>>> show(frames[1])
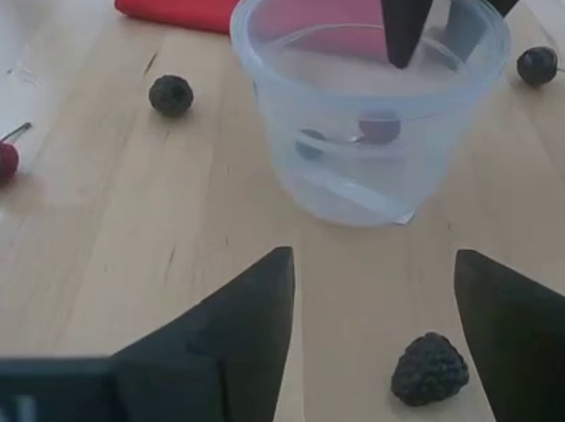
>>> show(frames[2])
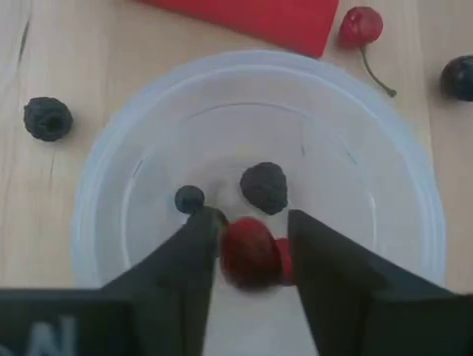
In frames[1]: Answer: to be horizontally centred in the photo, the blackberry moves left.
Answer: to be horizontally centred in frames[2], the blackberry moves right.
